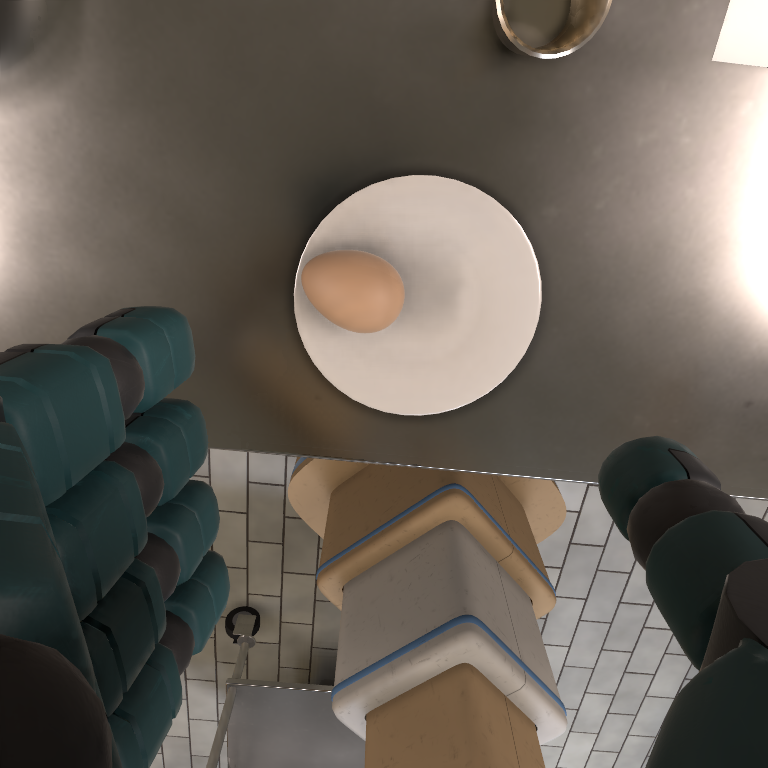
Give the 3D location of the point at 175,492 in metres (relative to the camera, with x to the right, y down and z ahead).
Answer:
(-0.057, 0.030, 0.152)

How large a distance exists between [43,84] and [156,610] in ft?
0.92

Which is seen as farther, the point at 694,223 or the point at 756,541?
the point at 694,223

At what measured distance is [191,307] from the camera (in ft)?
1.09

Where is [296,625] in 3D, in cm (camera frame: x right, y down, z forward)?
(-26.8, 73.9, 168.8)

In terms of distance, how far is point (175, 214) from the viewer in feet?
1.02

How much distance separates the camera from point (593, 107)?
28.5cm

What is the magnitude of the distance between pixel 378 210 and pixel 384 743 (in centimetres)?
70.4

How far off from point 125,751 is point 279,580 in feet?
5.18

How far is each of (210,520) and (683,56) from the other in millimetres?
308

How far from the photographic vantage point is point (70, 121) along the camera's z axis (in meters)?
0.29

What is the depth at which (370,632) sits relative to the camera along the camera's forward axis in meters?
0.84

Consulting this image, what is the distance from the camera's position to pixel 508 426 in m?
0.36

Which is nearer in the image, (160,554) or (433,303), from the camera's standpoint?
(160,554)

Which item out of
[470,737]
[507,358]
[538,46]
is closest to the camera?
[538,46]

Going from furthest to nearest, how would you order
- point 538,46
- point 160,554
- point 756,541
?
point 538,46 → point 160,554 → point 756,541

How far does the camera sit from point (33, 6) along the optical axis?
0.882 ft

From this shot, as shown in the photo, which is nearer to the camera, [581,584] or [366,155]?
[366,155]

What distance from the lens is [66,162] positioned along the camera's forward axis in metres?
0.30

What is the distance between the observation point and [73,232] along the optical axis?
1.031ft

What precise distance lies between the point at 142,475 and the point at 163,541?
2.7 centimetres

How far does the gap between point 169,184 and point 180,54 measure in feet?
0.21

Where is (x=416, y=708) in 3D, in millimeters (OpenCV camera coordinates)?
(43, 428, 728)
